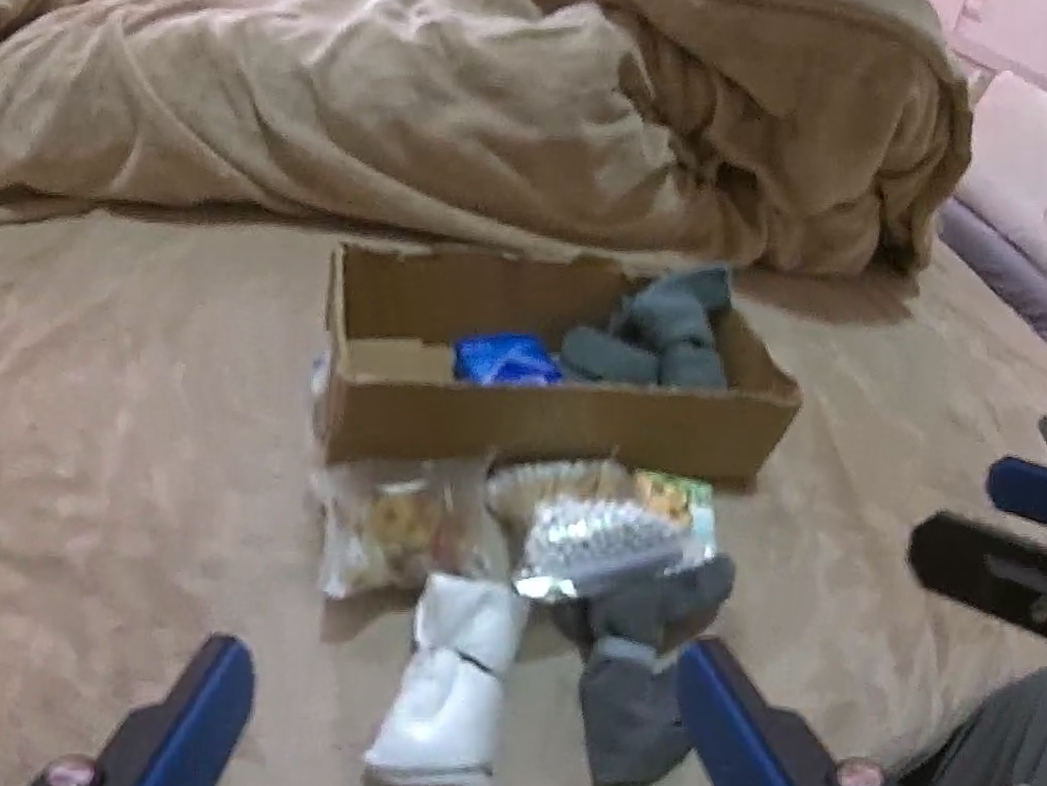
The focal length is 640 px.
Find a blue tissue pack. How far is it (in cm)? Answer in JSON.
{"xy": [490, 360], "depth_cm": 36.2}
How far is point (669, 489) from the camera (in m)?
0.316
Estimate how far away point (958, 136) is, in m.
0.464
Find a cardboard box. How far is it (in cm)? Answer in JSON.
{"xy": [398, 313], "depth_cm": 37.6}
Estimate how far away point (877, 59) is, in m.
0.361
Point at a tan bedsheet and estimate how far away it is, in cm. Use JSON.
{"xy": [22, 463], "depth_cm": 28.9}
